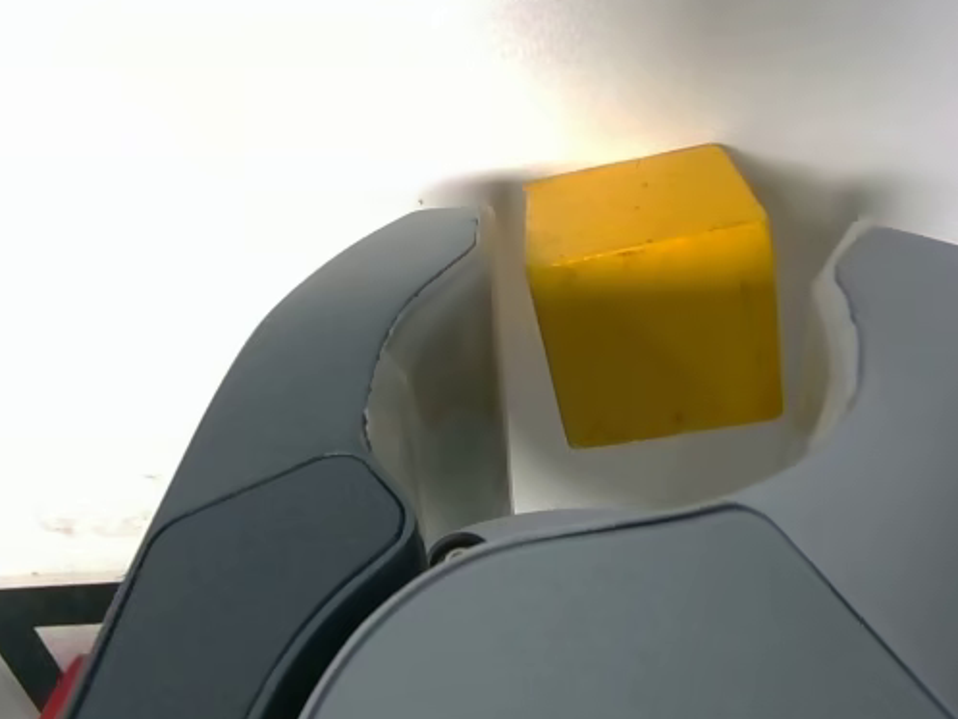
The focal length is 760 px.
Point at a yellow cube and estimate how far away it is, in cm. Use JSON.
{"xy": [648, 249], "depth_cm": 11.9}
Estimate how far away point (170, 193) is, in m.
0.17
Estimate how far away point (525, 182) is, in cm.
15.9
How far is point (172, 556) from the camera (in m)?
0.07
